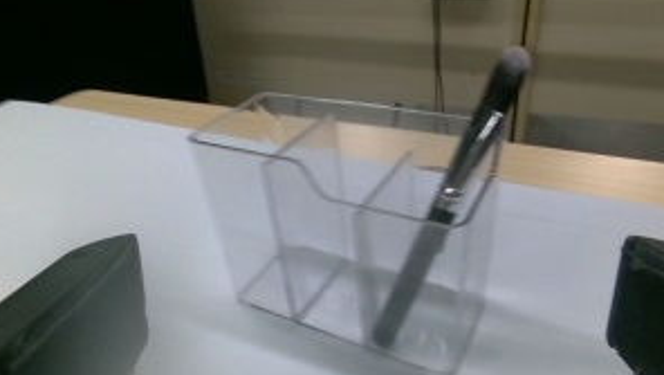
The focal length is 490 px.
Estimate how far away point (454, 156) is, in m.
0.202
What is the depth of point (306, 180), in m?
0.193
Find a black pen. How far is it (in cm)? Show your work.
Location: (485, 124)
Edges: (382, 346), (521, 47)
Span in pixels = √((521 - 382)² + (346 - 47)²) = 330 px
Real span ≈ 14.0 cm
Depth = focal length · real span / span in pixels = 490 · 14.0 / 330 = 20.8 cm
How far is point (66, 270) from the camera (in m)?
0.075
